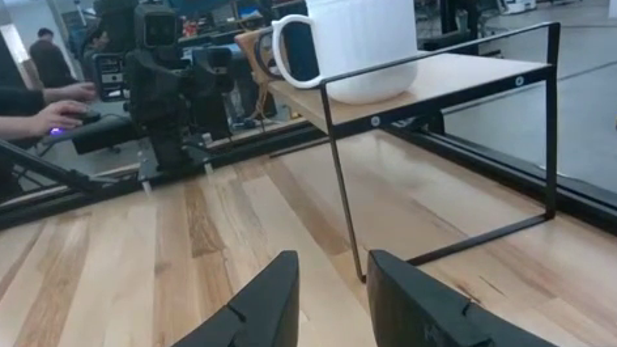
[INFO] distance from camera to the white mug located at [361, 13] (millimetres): 318
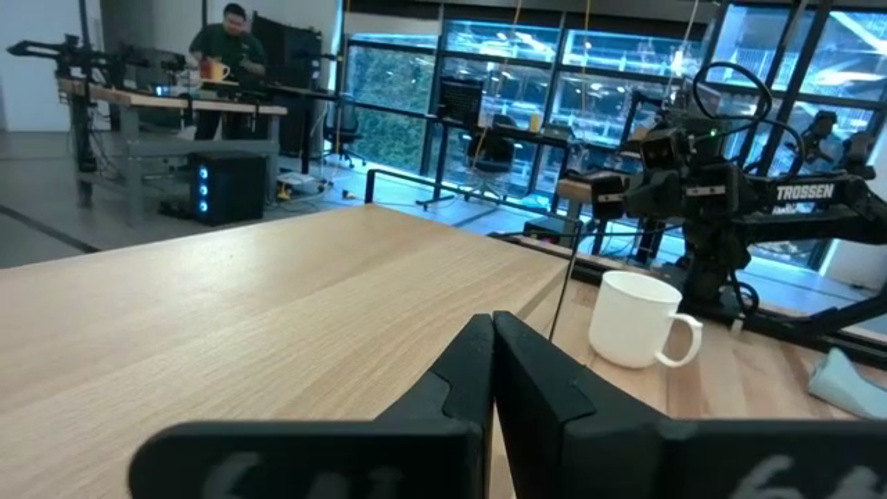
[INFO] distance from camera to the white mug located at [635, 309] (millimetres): 486
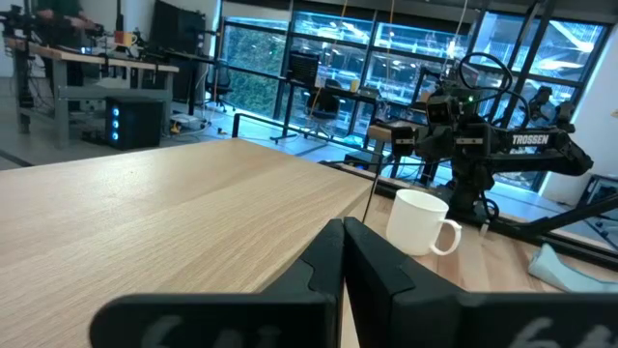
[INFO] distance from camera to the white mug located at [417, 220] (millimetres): 499
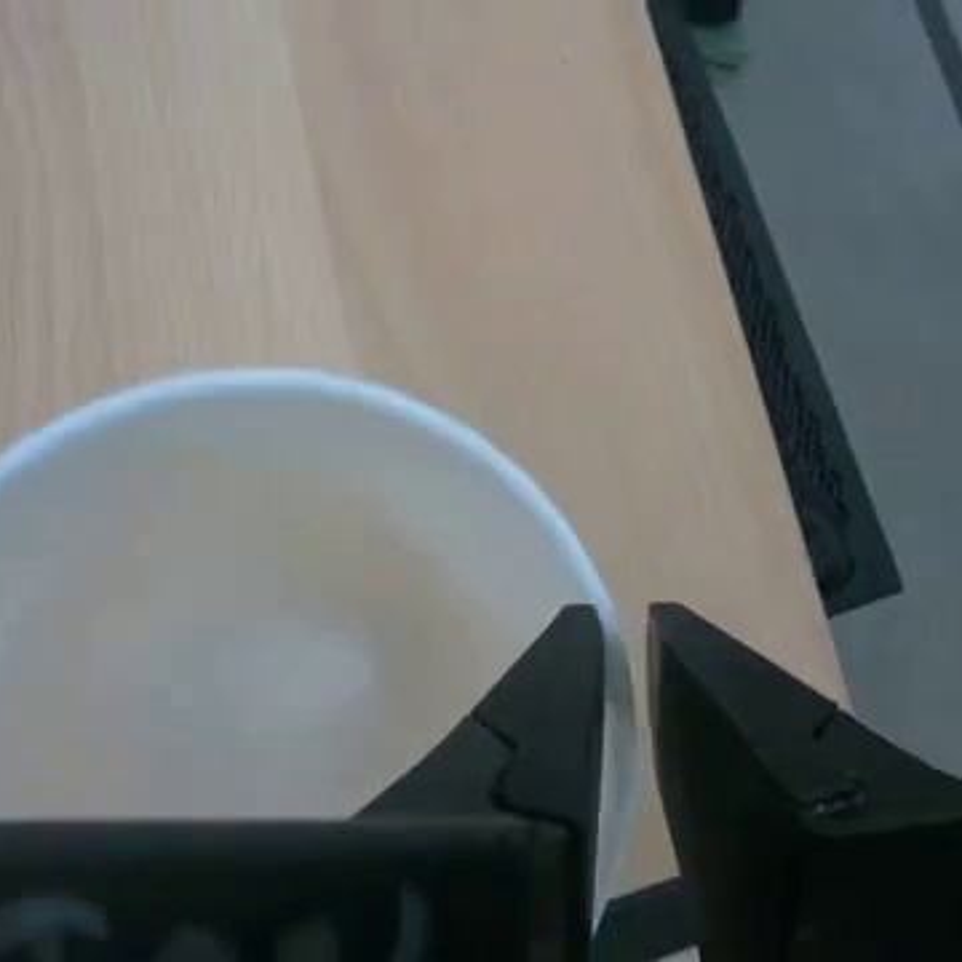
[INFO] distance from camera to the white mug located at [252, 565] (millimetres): 125
